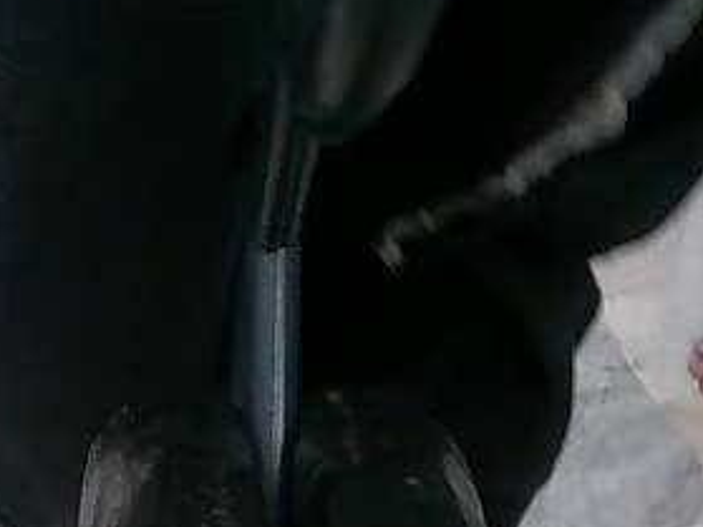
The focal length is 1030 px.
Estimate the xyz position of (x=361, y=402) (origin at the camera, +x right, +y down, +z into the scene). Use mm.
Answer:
(1, 11, 81)

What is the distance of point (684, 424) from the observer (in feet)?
3.029

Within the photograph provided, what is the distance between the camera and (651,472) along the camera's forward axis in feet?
2.949

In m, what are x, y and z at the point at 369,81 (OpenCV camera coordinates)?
(0.001, -0.014, 0.080)

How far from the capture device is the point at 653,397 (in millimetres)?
932

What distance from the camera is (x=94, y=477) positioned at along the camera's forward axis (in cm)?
7.8

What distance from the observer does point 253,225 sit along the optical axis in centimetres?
8.6

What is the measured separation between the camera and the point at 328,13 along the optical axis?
0.078 m

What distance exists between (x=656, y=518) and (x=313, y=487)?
0.868m

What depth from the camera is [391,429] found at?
0.255 ft

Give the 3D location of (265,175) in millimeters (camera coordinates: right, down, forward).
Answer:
(-7, -7, 83)

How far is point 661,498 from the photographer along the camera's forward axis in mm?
889

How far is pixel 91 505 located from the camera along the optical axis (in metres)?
0.075
